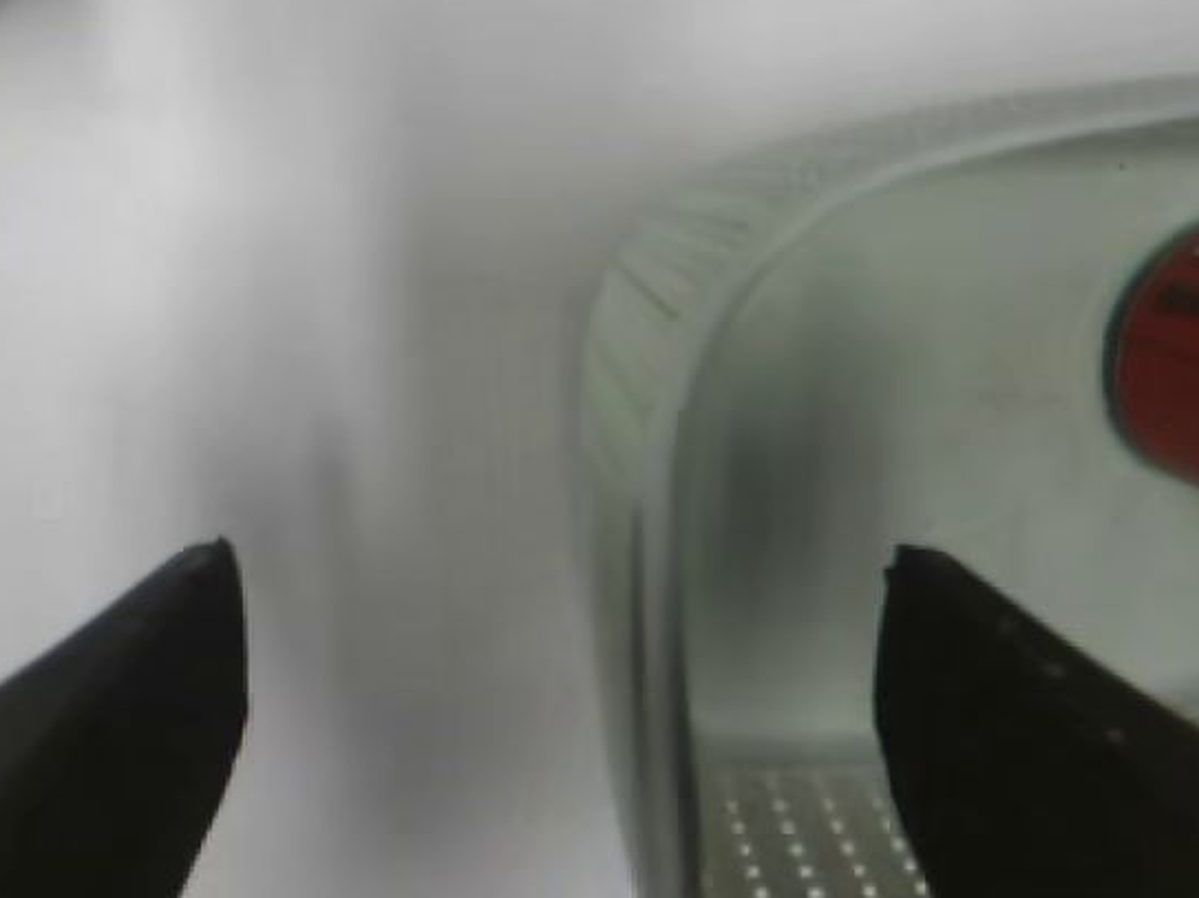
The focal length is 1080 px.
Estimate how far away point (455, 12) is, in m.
0.18
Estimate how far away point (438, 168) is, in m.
0.18
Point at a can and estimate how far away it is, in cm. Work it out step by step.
Pixel: (1182, 362)
Endpoints: (1172, 234), (1172, 475)
Size in pixels = 475 - 234 = 241 px
Physical size ~ 4.4 cm
Depth = focal length * physical size / size in pixels = 1080 * 4.4 / 241 = 19.7 cm
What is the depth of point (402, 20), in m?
0.17
